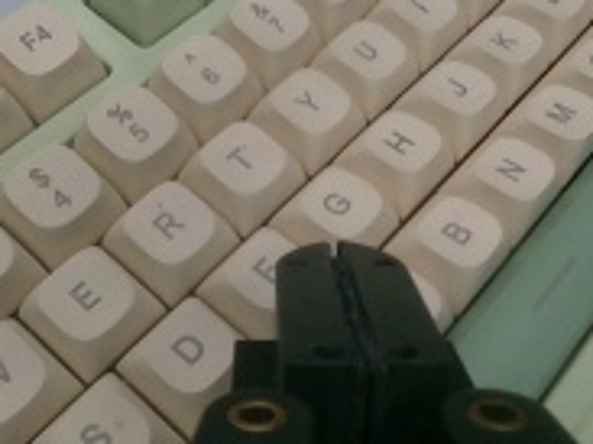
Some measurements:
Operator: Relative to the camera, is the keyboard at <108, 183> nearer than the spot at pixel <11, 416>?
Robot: no
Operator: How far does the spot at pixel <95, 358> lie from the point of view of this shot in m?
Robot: 0.108
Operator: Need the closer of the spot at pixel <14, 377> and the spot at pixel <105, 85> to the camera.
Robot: spot at pixel <14, 377>
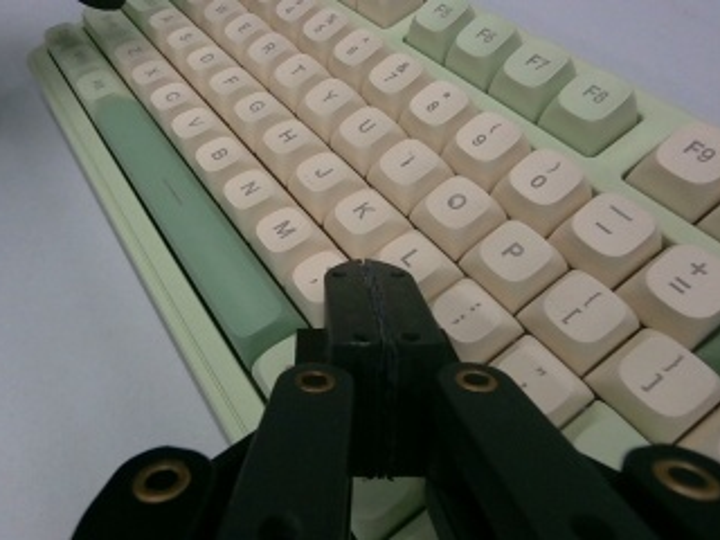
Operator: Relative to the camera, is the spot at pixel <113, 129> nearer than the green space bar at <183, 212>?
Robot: no
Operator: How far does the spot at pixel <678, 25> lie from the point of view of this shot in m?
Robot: 0.197
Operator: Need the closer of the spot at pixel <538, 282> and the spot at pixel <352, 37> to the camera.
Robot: spot at pixel <538, 282>
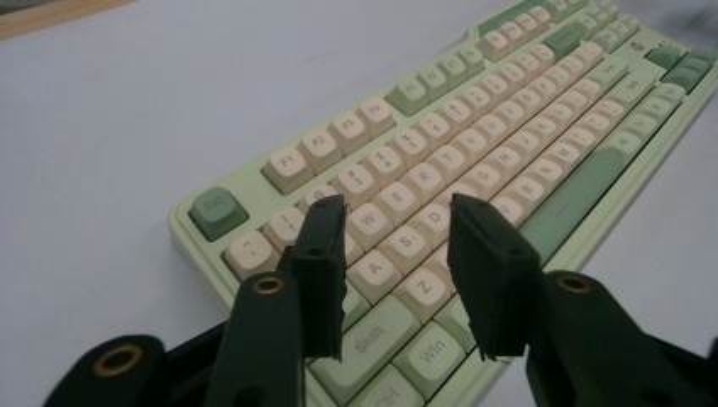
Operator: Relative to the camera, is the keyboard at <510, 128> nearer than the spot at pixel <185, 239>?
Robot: no
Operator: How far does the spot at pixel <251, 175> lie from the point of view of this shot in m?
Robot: 0.175
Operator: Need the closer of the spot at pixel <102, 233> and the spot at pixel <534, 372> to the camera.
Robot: spot at pixel <534, 372>
